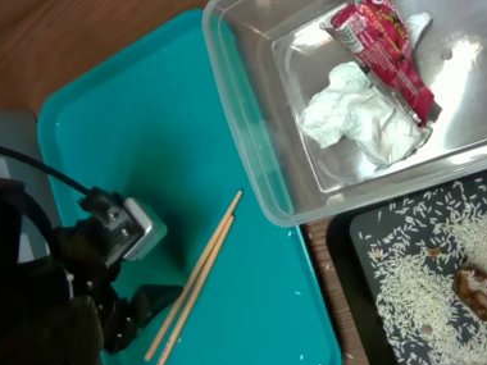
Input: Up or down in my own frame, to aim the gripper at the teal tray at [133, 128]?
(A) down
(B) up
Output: (A) down
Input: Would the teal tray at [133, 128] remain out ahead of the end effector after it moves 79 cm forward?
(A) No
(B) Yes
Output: (A) No
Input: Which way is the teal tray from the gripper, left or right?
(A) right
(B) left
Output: (B) left
